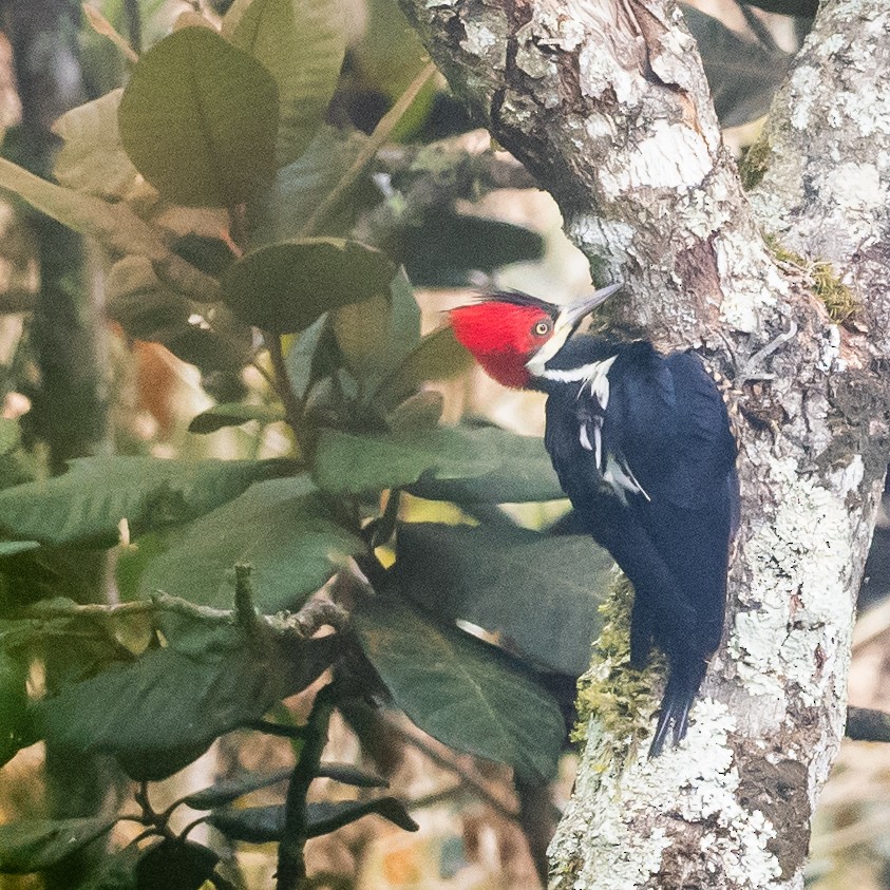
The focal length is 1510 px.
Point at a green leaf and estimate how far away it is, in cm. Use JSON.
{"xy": [180, 696], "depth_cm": 87.9}
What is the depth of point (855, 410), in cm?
79.4
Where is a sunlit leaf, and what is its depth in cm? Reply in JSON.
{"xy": [509, 585], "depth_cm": 92.9}
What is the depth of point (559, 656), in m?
0.898
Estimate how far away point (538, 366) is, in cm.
85.7
